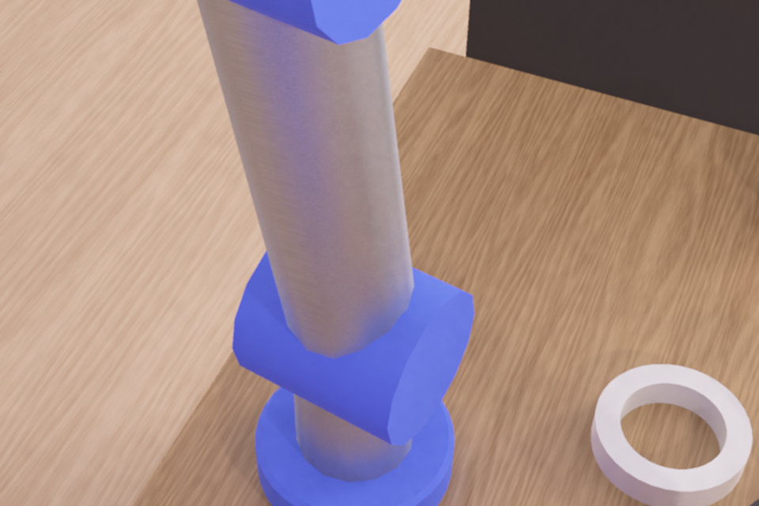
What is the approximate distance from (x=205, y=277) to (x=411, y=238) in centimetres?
108.3

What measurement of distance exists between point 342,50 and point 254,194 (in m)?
0.13

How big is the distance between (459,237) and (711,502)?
0.31 meters

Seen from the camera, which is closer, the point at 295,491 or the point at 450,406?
the point at 295,491

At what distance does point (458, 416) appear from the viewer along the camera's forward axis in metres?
0.97

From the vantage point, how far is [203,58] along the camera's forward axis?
2525 mm

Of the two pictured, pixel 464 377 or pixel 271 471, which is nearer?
pixel 271 471

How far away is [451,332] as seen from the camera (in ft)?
2.70

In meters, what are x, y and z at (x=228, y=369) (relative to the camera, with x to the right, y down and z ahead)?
(-0.115, 0.089, 1.002)

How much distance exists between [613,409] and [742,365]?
12.8cm

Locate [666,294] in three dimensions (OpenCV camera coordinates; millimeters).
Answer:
(232, 34, 1060)

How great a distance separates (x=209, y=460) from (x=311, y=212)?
33.9 centimetres

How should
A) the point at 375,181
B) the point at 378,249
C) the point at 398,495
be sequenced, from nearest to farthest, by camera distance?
1. the point at 375,181
2. the point at 378,249
3. the point at 398,495

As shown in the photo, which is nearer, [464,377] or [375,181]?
[375,181]

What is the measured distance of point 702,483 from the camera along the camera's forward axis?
908 mm

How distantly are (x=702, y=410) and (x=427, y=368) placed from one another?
0.27 m

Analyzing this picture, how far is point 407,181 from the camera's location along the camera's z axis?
114.7cm

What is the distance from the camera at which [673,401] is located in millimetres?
982

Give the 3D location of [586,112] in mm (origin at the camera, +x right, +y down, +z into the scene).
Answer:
(191, -130, 1214)

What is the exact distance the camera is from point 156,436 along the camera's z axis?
191.9cm

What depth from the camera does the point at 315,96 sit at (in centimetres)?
59.3

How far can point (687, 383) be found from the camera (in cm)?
96.8

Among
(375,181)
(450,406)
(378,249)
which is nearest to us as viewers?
(375,181)
